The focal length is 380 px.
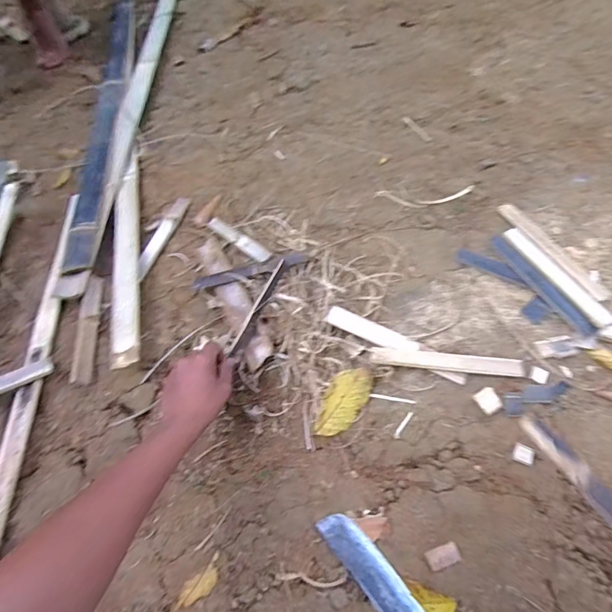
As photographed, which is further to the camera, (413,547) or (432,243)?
(432,243)

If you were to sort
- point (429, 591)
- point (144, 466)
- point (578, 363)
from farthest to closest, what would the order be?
point (578, 363), point (429, 591), point (144, 466)

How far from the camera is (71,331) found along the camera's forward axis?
70.7 cm

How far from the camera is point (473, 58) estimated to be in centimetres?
98.4

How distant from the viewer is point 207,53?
3.811ft

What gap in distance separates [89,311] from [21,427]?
0.20 metres

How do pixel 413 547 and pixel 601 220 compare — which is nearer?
pixel 413 547

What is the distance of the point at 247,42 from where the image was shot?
117.8cm

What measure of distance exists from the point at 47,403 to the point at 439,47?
127.3 cm

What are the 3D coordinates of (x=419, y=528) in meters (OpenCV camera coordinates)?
(0.139, 0.269, 0.448)

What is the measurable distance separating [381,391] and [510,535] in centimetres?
22.4

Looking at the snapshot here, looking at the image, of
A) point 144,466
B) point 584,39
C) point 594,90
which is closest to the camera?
point 144,466

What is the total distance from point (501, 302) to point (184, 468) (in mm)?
538

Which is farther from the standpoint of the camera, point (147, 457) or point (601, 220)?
point (601, 220)

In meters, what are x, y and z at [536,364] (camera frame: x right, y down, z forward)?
(0.332, 0.084, 0.521)

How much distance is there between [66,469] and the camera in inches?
23.05

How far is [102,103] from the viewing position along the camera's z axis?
0.99 metres

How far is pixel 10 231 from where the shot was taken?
803 mm

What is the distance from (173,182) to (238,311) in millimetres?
393

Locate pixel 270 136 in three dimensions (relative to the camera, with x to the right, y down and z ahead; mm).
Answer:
(-80, -393, 876)

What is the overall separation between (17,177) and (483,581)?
3.689 ft

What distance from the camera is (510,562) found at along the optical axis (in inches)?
16.49

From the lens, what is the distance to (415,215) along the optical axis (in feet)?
2.27
